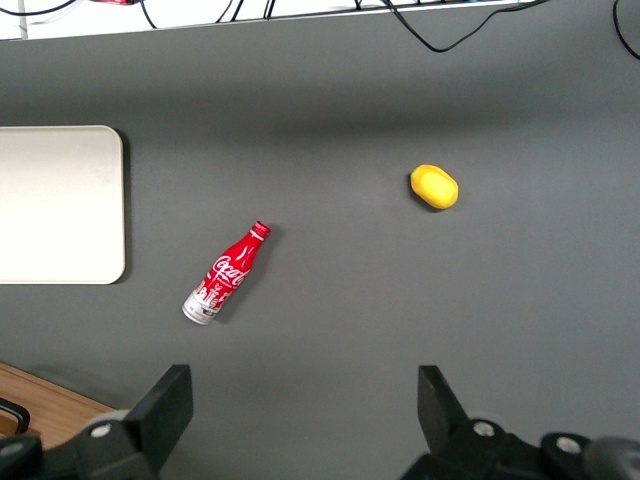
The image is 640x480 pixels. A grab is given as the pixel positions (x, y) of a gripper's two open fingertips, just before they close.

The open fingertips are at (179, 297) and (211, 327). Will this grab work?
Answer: No

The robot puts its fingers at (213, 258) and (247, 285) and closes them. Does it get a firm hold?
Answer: Yes

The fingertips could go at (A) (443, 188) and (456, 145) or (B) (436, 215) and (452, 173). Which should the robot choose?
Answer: B

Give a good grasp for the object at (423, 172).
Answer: [[413, 206], [445, 163]]

